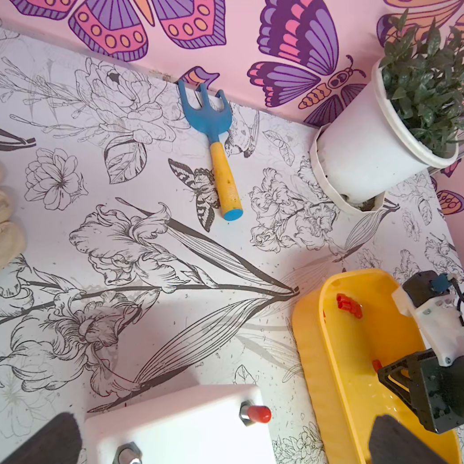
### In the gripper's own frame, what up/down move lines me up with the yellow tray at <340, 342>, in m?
down by 0.184

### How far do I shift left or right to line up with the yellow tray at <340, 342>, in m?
right by 0.154

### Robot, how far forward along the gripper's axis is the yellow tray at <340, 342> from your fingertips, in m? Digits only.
0.252

